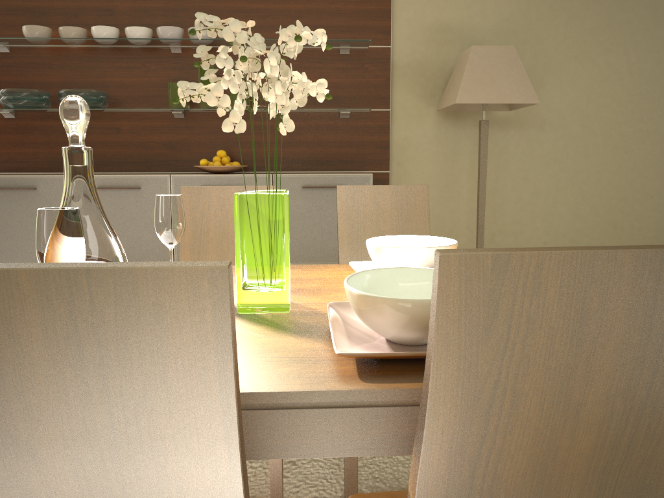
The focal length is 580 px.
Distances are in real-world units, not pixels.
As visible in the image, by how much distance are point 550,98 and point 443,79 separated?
2.46ft

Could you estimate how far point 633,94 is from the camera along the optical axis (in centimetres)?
392

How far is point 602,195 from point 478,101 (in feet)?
4.37

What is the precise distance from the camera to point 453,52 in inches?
150

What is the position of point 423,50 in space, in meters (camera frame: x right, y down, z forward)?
(0.61, -1.32, 3.81)

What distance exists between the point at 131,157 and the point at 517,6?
2.73 m

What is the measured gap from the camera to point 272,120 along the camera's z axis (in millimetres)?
3791

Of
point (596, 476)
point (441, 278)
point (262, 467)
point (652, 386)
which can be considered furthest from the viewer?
point (262, 467)

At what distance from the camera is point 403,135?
3886 millimetres

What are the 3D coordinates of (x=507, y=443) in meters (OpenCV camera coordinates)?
(0.19, 0.21, 0.62)

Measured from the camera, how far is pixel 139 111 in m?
3.64

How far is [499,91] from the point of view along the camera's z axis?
3347 millimetres

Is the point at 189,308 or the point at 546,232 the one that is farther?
the point at 546,232

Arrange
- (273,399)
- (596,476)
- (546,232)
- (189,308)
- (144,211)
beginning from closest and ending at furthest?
(189,308) < (596,476) < (273,399) < (144,211) < (546,232)

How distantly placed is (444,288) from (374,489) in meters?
1.61

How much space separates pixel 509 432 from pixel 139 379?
39 cm

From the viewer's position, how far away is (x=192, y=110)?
3563mm

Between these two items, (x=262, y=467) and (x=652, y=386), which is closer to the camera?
(x=652, y=386)

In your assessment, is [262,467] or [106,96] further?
[106,96]

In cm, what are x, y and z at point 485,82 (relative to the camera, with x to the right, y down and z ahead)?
(89, -97, 335)

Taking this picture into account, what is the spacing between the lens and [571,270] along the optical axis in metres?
0.55

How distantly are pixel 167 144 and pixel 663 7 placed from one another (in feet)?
11.2

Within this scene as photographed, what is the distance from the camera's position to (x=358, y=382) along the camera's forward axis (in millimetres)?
820
